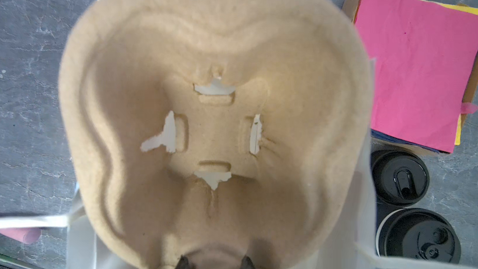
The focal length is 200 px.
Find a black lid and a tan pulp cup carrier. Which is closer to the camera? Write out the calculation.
Black lid: pixel (400, 174), depth ≈ 31.5 cm
Tan pulp cup carrier: pixel (154, 42), depth ≈ 6.6 cm
Depths: 6.6 < 31.5
Answer: tan pulp cup carrier
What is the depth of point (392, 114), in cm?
30.8
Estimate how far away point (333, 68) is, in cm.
6.4
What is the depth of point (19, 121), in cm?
35.7
